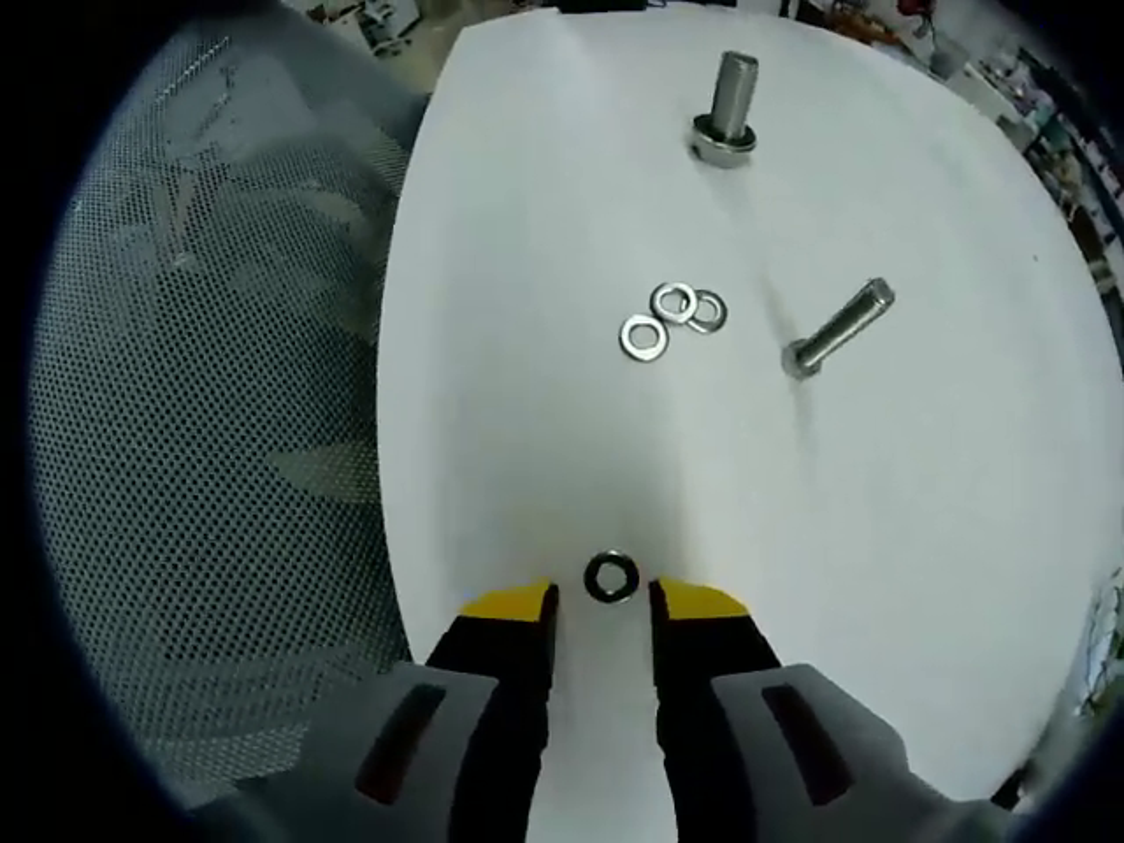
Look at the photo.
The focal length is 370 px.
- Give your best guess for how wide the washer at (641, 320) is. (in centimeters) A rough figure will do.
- 2 cm
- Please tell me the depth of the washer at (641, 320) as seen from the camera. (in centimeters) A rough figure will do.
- 14 cm
